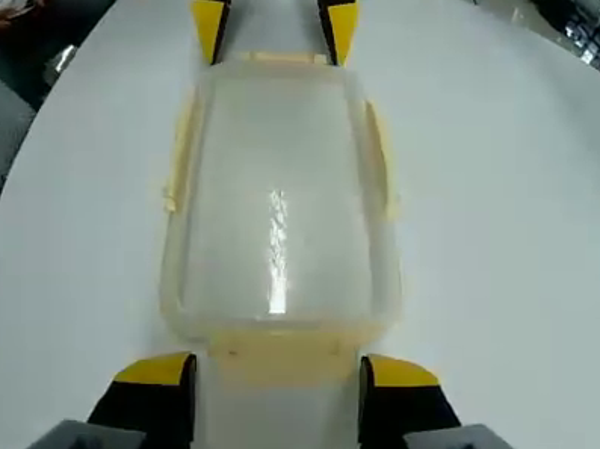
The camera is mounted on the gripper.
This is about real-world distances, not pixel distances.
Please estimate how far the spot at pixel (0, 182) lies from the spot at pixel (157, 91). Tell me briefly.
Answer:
About 141 mm, straight-line.
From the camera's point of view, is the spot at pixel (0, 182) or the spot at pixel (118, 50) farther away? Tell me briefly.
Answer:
The spot at pixel (118, 50) is farther.
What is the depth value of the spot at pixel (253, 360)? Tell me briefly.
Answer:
It's 132 mm away.
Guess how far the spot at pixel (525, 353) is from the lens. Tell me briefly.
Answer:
Somewhere near 147 mm.
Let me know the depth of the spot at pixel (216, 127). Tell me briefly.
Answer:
Estimated at 183 mm.
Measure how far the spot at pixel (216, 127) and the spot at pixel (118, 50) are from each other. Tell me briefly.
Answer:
Best guess: 139 mm.
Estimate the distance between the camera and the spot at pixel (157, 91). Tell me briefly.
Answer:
Somewhere near 192 mm.
